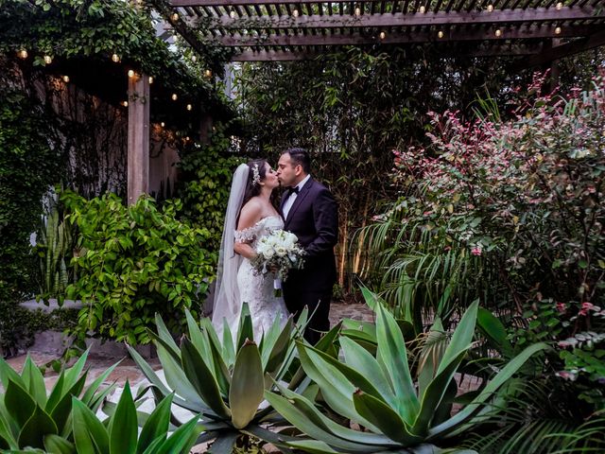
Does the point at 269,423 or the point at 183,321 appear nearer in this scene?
the point at 269,423

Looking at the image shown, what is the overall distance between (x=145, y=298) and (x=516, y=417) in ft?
8.84

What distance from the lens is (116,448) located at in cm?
106

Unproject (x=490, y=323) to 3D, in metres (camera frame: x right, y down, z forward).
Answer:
(0.70, 0.36, 1.66)

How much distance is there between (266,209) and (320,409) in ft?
6.23

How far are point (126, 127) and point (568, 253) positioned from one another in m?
5.31

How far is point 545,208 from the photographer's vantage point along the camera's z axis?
4.97ft

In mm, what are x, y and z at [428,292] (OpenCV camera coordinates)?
(596, 310, 2096)

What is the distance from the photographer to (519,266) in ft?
4.82

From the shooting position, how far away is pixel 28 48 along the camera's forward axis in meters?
3.44

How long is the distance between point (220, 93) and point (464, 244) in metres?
4.33

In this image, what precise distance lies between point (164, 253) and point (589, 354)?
2846 millimetres

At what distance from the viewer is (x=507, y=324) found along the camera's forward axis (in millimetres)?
1846

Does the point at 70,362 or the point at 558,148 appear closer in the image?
the point at 558,148

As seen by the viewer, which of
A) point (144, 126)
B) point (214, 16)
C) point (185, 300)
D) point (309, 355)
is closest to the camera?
point (309, 355)

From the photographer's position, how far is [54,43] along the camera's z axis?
11.3 ft

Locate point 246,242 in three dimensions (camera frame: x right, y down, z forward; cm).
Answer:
(-40, 11, 312)

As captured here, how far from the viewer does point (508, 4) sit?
426 centimetres

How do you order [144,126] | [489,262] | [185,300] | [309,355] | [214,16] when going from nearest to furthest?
[309,355], [489,262], [185,300], [144,126], [214,16]

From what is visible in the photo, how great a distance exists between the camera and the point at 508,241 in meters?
1.63

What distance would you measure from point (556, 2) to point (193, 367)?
4.74 m

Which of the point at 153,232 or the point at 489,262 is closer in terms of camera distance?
the point at 489,262

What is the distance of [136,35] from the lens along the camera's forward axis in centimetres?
360
